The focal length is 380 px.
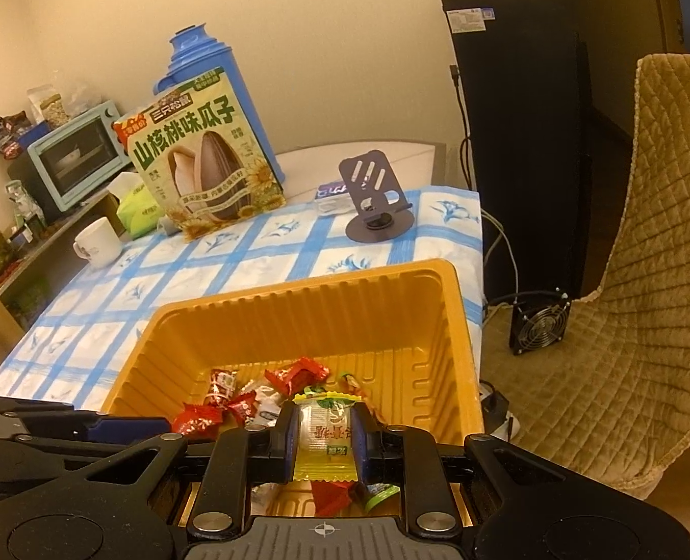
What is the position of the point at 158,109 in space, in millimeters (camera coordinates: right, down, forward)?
(-278, -269, 492)

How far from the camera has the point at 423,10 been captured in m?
0.874

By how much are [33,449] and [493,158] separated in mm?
912

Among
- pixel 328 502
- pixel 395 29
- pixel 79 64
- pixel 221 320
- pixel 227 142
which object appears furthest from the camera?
pixel 79 64

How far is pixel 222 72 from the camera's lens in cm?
48.2

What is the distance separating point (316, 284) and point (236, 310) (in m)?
0.078

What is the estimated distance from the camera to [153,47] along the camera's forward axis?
1109 millimetres

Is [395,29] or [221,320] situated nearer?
[221,320]

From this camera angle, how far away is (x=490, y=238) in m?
0.890

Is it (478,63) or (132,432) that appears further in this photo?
(478,63)

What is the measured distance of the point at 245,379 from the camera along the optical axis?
0.330 meters

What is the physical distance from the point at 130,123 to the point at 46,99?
112.8cm

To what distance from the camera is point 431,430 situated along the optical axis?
0.797 ft

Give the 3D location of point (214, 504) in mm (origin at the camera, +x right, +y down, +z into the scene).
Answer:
(-23, 40, 57)

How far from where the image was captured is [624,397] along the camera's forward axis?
1.679ft

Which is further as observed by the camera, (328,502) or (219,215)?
(219,215)

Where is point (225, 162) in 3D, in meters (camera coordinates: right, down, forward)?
(-0.185, -0.189, 0.562)

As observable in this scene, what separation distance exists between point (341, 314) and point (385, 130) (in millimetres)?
992

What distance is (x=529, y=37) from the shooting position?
23.89 inches

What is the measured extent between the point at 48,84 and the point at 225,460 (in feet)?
6.261

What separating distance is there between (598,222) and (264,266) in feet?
2.811

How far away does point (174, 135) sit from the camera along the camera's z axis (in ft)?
1.713

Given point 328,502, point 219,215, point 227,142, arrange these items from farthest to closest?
point 219,215 > point 227,142 > point 328,502
